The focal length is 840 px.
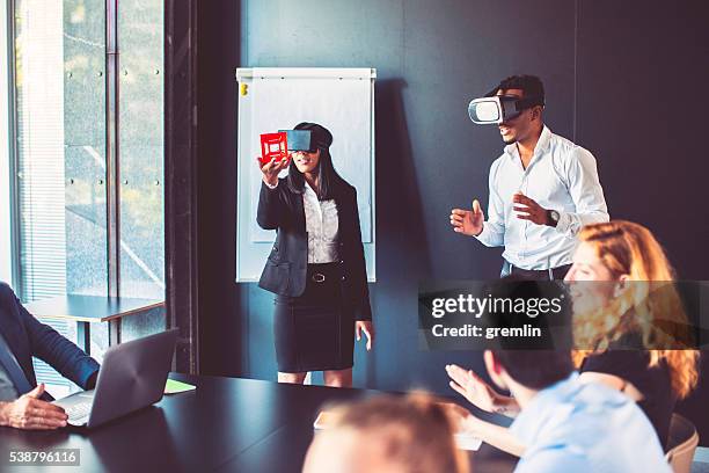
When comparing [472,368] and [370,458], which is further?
[472,368]

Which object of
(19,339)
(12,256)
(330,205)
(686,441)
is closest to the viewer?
(686,441)

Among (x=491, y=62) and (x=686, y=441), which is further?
(x=491, y=62)

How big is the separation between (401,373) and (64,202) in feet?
7.64

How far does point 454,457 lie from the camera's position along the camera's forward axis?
1.11 m

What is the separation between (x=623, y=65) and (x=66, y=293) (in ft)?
11.4

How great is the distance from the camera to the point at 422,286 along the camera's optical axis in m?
4.87

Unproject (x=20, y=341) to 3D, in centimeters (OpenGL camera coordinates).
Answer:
(-121, -38, -304)

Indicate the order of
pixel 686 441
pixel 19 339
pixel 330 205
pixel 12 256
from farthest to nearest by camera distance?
pixel 12 256
pixel 330 205
pixel 19 339
pixel 686 441

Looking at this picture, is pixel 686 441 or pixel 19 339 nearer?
pixel 686 441

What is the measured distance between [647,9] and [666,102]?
490 mm

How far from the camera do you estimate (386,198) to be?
4891 millimetres

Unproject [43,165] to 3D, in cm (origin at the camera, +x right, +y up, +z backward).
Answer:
(-195, 45, -525)

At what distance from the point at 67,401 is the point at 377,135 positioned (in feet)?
8.83

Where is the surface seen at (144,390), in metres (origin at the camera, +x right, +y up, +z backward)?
(-0.65, -0.47, -2.58)

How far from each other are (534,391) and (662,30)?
11.0 feet

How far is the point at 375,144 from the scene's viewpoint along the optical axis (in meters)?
4.87

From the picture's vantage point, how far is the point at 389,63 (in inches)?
189

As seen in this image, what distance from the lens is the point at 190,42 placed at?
4.87m

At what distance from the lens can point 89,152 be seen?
16.5ft

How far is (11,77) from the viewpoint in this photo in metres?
5.30

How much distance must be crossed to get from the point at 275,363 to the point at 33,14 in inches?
103

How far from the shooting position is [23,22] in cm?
524
